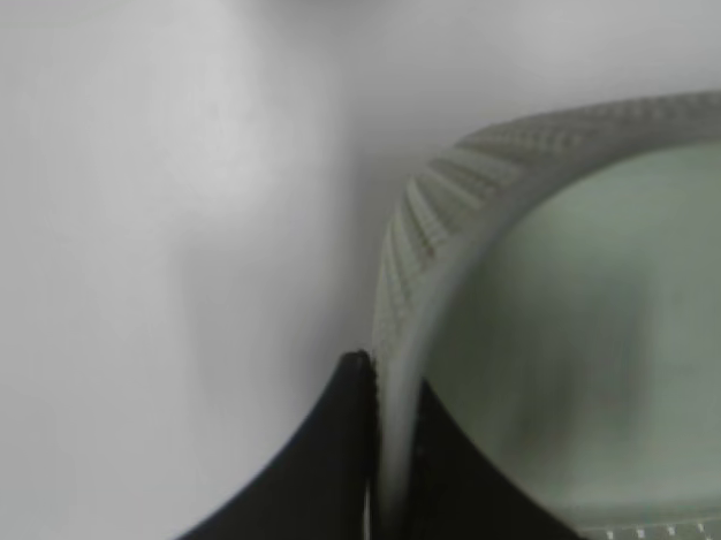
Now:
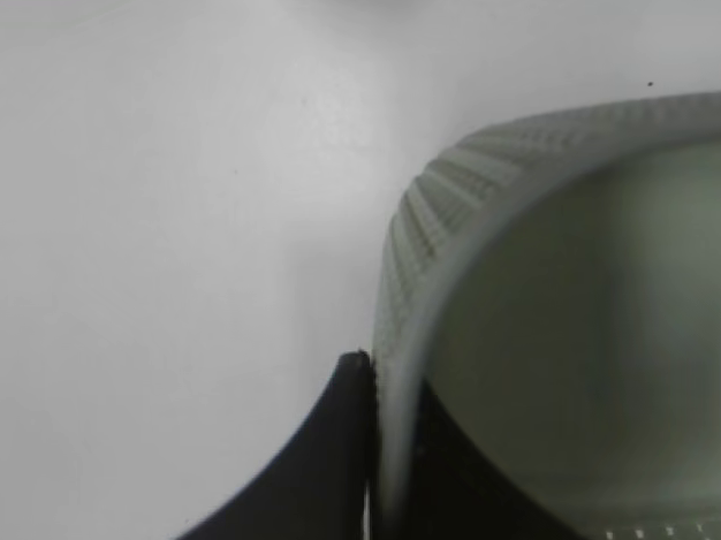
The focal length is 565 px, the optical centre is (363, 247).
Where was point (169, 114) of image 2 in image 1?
[96, 167]
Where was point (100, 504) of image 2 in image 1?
out of view
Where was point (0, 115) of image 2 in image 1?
out of view
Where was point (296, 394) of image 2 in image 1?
[246, 463]
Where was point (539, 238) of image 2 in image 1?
[518, 310]
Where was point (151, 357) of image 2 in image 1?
[76, 439]
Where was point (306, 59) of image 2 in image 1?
[260, 108]
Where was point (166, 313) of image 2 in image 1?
[93, 389]
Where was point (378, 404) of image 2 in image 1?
on the gripper
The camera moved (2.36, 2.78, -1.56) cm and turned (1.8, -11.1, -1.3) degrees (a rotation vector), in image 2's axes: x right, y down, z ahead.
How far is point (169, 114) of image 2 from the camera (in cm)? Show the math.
Match in image 1: (96, 167)
Lens distortion: small
With the camera's turn undone = (96, 167) rotated by (-1.8, 11.1, 1.3) degrees = (222, 185)
Parallax in y = 185 - 114 = 71 px
Pixels from centre = 185 - 247 = -62 px
Depth = (focal length * move down - pixels from centre * move ahead) / parallax = (565 * 2.78 - (-62) * (-1.56)) / 71 = (1570.7 - 96.72) / 71 = 1473.98 / 71 = 20.8 cm
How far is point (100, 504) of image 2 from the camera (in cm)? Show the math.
Match in image 1: out of view, so can't triangulate
Depth ~ 24.9 cm
